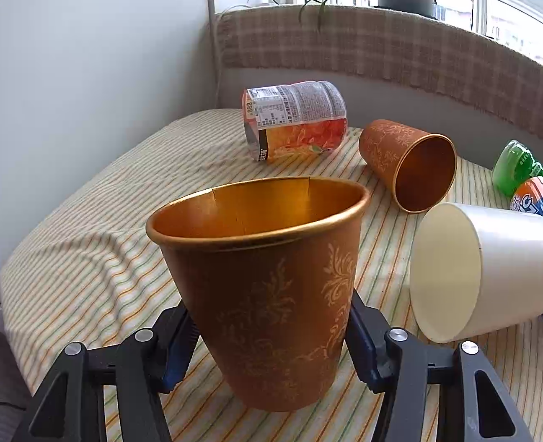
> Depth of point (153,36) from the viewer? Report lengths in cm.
Approx. 33.6 cm
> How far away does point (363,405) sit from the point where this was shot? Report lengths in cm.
Approx. 9.7 cm
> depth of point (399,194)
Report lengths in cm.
Approx. 21.0 cm
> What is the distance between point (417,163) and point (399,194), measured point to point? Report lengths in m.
Approx. 0.035 m
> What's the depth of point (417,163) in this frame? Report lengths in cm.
Approx. 20.5 cm
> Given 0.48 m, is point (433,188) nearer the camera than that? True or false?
True
